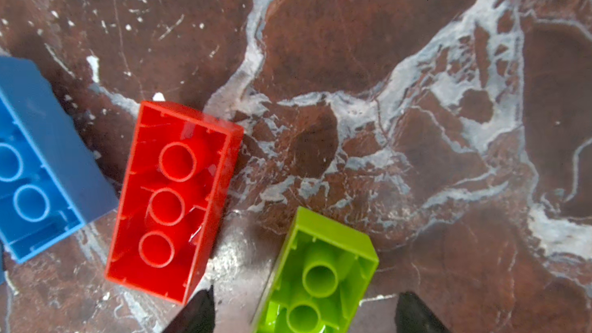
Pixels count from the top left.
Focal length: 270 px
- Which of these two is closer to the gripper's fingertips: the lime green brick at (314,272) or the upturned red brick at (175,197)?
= lime green brick
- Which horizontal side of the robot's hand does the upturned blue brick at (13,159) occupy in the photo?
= left
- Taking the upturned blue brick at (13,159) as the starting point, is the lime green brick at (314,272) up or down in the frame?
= down
